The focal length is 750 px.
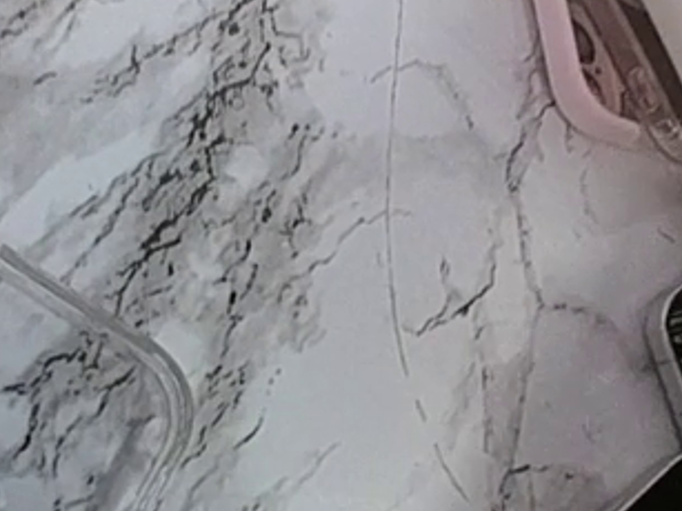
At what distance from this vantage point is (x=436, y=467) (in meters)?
0.153

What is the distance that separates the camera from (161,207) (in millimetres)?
143

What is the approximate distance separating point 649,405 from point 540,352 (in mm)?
40

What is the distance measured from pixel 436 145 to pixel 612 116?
0.053 m

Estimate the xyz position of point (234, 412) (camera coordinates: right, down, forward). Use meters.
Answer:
(-0.020, 0.029, 0.138)

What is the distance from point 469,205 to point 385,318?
38 mm

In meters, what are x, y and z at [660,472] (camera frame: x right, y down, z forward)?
(0.083, 0.054, 0.176)

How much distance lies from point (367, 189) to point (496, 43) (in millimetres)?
66

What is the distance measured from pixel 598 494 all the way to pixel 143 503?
4.32 inches

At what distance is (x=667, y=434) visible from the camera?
186mm

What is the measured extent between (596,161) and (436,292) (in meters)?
0.072

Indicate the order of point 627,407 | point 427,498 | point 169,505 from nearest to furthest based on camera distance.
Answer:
point 169,505 → point 427,498 → point 627,407

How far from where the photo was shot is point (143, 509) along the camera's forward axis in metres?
0.125

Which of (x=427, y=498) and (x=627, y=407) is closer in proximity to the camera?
(x=427, y=498)

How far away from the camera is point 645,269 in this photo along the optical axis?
0.653ft

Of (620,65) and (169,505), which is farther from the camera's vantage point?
(620,65)

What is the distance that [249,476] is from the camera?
0.444ft

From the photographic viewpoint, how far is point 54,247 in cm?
13.2

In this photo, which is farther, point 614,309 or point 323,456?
point 614,309

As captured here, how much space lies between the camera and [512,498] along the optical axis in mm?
159

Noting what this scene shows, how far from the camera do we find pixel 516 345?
6.73 inches

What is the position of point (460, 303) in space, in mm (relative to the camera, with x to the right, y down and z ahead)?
(27, 11, 167)

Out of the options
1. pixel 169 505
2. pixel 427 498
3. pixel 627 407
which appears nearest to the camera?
pixel 169 505
